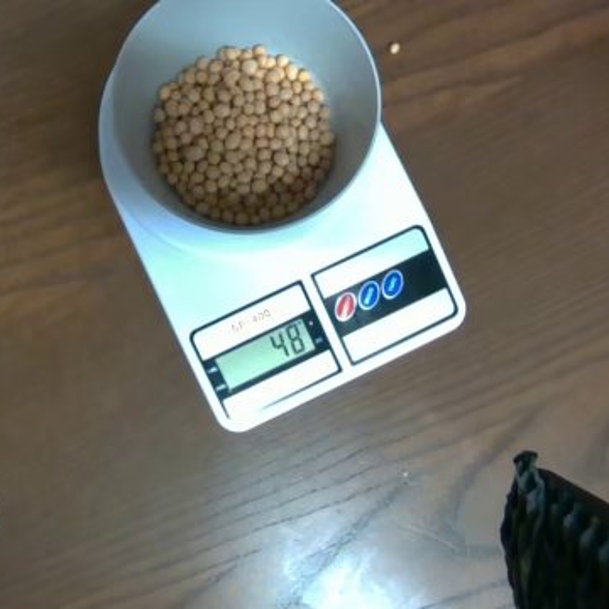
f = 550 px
- sideways offset of the bowl at (303, 27) from fingertips: 0.025 m to the right
- sideways move to the display at (273, 349): 0.012 m to the right
- TCP approach distance the scale at (303, 301): 0.198 m
- fingertips to the bowl at (303, 27) along approach axis: 0.225 m
- forward distance from fingertips along the approach axis to the display at (273, 349): 0.187 m
- the scale at (303, 301) lateral side vs the fingertips: Right
- Up or down in image to aim the gripper at the bowl at (303, 27): Up
